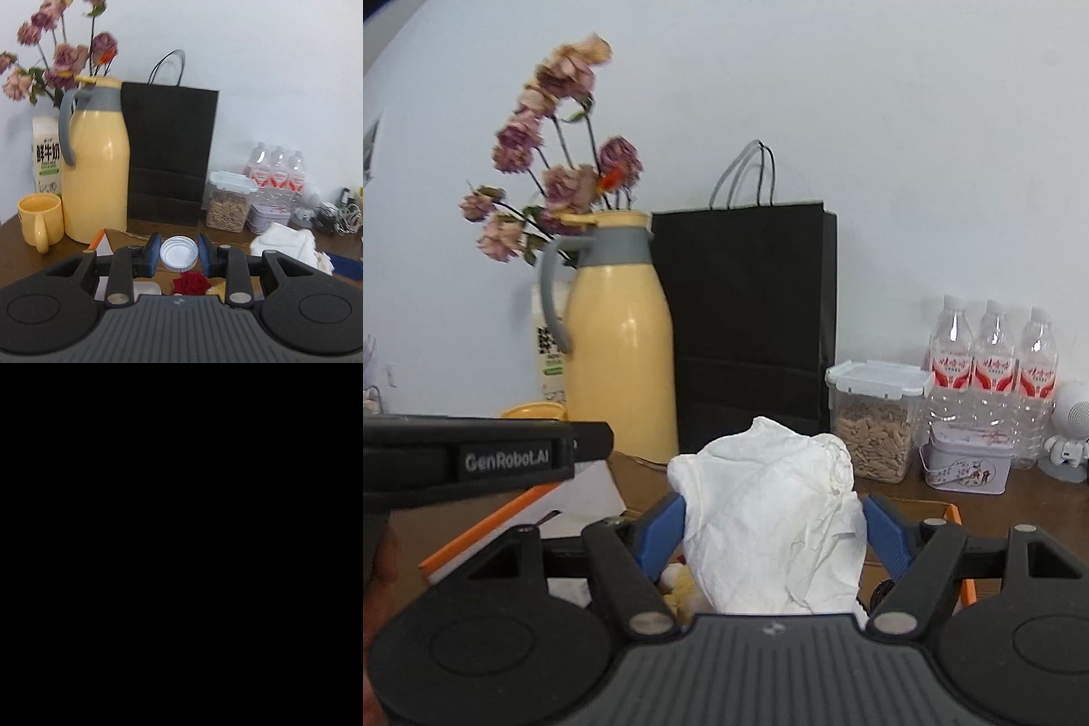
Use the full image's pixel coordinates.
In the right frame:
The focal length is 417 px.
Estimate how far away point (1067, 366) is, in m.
0.49
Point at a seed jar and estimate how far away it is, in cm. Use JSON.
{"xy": [875, 419], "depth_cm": 47.0}
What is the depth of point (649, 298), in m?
0.44
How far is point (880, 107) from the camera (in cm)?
47.1
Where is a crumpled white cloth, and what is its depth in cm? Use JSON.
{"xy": [772, 514], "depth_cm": 12.5}
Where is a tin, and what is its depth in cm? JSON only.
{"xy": [968, 466], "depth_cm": 44.9}
